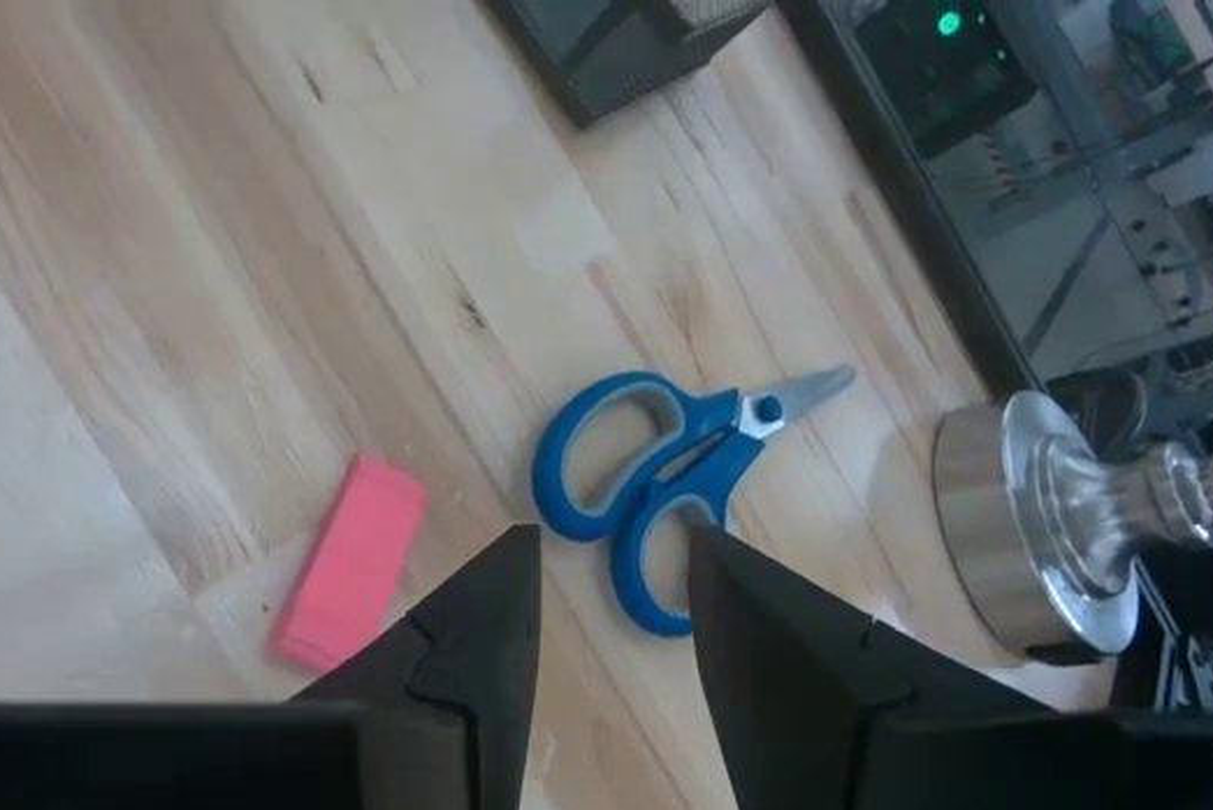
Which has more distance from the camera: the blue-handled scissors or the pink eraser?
The blue-handled scissors
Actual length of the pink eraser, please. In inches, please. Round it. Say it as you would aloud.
Two inches
